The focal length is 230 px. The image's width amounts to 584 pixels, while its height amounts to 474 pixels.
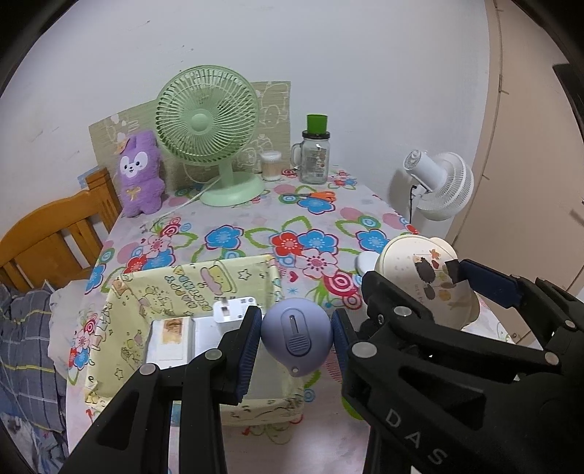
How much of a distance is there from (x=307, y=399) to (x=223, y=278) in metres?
0.162

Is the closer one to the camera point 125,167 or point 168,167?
point 125,167

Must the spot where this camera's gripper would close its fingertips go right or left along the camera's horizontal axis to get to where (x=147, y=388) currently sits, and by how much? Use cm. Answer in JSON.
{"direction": "left", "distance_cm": 4.9}

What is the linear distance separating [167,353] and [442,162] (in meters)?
0.970

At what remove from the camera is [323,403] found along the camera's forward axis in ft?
0.666

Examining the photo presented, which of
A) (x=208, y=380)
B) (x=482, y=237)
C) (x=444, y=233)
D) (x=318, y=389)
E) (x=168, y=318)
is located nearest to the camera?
(x=208, y=380)

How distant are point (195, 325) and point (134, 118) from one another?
564mm

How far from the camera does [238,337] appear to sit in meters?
0.090

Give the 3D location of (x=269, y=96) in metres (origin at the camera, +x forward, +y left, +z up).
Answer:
(0.508, 0.067, 0.440)

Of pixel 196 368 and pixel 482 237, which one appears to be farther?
pixel 482 237

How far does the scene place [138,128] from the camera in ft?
1.395

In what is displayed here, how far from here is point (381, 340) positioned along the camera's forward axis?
0.214 feet

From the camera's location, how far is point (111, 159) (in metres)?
0.438

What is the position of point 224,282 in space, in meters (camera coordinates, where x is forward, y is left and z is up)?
(0.237, 0.076, -0.030)

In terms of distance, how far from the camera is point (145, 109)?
15.76 inches

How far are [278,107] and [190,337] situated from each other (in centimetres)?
60.5

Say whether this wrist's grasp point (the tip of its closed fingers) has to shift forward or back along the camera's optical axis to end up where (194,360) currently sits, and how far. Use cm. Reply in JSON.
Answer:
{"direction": "back", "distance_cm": 5.9}

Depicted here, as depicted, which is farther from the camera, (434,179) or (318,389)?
(434,179)

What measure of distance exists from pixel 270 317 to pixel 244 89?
15.41 inches

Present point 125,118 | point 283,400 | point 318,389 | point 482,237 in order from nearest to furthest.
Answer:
point 283,400
point 318,389
point 125,118
point 482,237

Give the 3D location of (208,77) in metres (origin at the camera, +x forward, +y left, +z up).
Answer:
(0.281, 0.150, 0.313)

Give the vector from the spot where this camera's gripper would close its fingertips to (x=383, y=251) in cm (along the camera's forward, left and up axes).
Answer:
(-0.2, -5.4, 3.7)

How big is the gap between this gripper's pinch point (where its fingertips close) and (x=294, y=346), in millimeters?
26

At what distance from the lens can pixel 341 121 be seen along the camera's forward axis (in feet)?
2.032

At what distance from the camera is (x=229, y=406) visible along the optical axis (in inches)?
4.74

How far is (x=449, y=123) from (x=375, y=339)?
44.07 inches

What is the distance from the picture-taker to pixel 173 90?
28.1 centimetres
